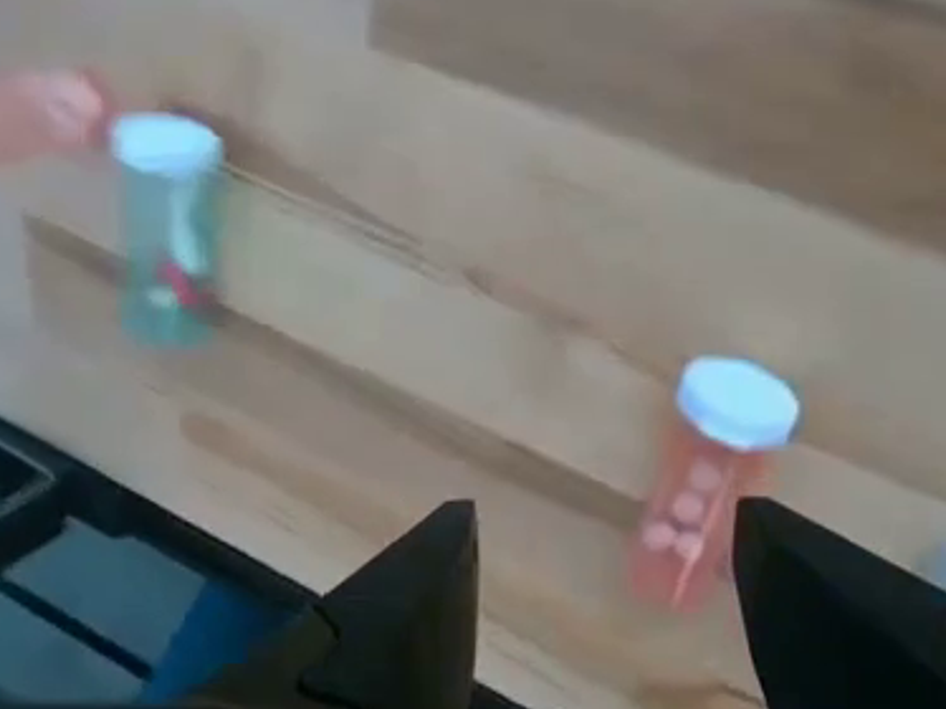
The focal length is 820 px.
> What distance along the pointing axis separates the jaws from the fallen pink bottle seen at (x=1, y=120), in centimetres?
Approx. 12.5 centimetres.
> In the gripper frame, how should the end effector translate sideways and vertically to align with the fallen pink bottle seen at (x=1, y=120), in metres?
Left by 0.151 metres, up by 0.047 metres.
